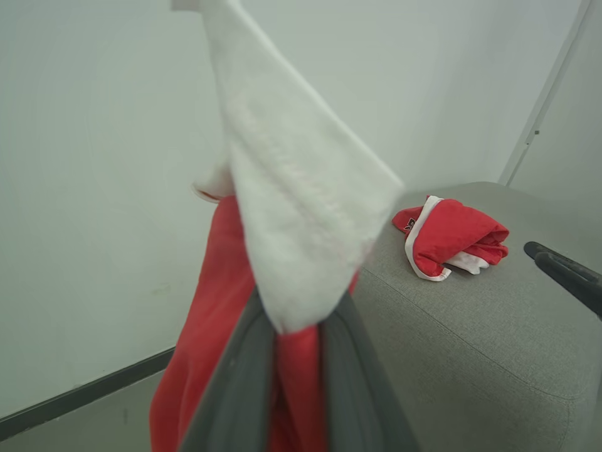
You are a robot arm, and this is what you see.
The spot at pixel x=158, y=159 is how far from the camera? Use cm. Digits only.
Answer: 42.1
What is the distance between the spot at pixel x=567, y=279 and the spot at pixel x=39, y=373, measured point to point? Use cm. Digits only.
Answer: 68.6
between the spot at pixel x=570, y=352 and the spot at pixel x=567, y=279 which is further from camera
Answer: spot at pixel x=570, y=352
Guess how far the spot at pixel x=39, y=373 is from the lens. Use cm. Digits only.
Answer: 43.8
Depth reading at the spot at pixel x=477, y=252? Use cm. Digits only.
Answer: 49.0
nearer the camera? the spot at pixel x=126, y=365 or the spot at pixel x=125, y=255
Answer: spot at pixel x=125, y=255
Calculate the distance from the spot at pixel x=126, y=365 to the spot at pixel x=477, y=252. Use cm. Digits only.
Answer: 67.8
